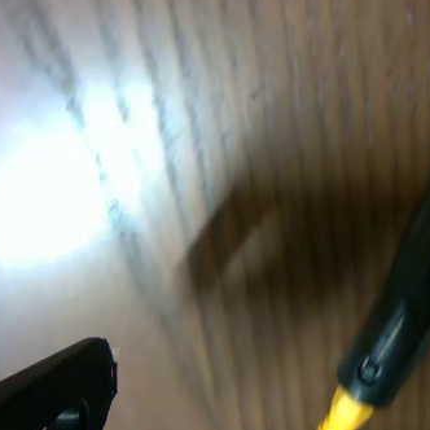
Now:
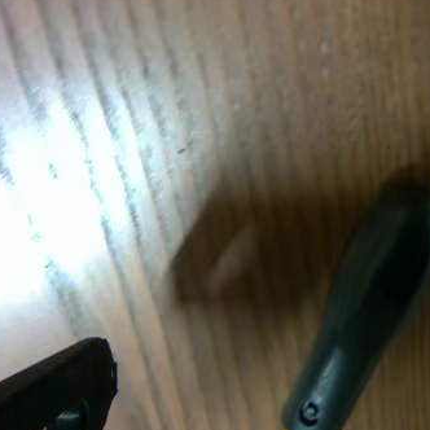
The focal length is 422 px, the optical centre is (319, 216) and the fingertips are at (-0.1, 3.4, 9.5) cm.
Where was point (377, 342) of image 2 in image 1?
out of view
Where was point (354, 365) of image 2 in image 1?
[415, 326]
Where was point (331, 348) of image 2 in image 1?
[397, 305]
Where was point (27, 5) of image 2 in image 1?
out of view
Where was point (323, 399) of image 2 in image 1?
[383, 358]
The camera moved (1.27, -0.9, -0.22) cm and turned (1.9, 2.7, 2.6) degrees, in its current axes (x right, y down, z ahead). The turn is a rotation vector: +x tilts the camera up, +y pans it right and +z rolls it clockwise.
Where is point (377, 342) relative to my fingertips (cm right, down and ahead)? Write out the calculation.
Match in image 1: out of view, so can't triangulate
Depth ~ 10.8 cm
Right of the camera = (x - centre x) * depth / focal length = (377 - 319) * 10.8 / 422 = 1.5 cm
Down from the camera = (y - centre y) * depth / focal length = (342 - 216) * 10.8 / 422 = 3.2 cm
From the fingertips = (right, down, depth) - fingertips = (1.5, 3.2, 10.8) - (-0.1, 3.4, 9.5) = (1.6, -0.2, 1.3) cm
Between the fingers? maybe
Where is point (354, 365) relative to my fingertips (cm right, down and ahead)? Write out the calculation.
Match in image 1: (415, 326)
Lens distortion: small
With the camera's turn undone = (415, 326) rotated by (-1.9, -2.7, -2.6) degrees = (400, 336)
Parallax in x = 400 - 354 = 46 px
Pixels from centre = 400 - 319 = 81 px
Depth = (focal length * move right - pixels from centre * move ahead) / parallax = (422 * 1.27 - 81 * (-0.22)) / 46 = (535.94 - (-17.82)) / 46 = 553.76 / 46 = 12.0 cm
Right of the camera = (x - centre x) * depth / focal length = (354 - 319) * 12.0 / 422 = 1.0 cm
Down from the camera = (y - centre y) * depth / focal length = (365 - 216) * 12.0 / 422 = 4.2 cm
From the fingertips = (right, down, depth) - fingertips = (1.0, 4.2, 12.0) - (-0.1, 3.4, 9.5) = (1.1, 0.8, 2.5) cm
Between the fingers? no
